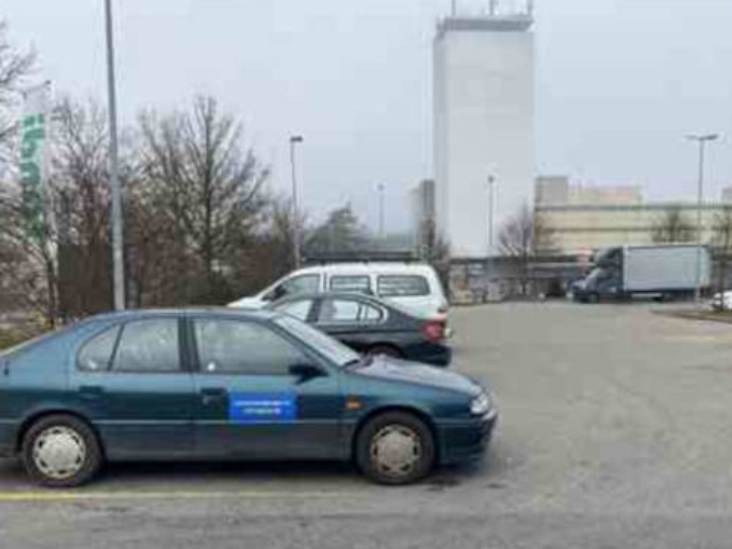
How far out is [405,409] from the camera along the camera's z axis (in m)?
7.18

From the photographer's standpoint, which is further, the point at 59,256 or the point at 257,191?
the point at 257,191

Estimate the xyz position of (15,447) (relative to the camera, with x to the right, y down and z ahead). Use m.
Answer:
(-2.84, 1.41, 7.34)

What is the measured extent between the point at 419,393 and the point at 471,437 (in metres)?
0.55

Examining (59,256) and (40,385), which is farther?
(59,256)

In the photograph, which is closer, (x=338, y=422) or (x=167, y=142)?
(x=338, y=422)

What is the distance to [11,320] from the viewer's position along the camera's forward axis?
954 inches

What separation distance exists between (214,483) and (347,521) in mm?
1582

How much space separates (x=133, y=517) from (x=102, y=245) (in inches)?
715

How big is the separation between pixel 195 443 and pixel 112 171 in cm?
1092

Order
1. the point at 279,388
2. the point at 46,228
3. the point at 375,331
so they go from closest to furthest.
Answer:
the point at 279,388
the point at 375,331
the point at 46,228

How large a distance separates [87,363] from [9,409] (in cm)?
71

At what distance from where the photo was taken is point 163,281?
2774 centimetres

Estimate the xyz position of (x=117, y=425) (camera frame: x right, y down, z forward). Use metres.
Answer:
(-2.00, 1.22, 7.25)

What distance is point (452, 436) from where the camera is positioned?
7.15m

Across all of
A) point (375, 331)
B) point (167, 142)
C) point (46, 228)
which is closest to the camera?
point (375, 331)

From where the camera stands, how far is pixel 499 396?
1255 centimetres

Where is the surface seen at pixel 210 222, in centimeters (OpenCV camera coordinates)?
(-633, -213, 3677)

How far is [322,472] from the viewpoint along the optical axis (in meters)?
7.56

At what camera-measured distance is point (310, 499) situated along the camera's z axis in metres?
6.73

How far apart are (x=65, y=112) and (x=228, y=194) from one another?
30.7 ft

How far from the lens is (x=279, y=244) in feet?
141

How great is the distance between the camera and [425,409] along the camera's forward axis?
7.14m
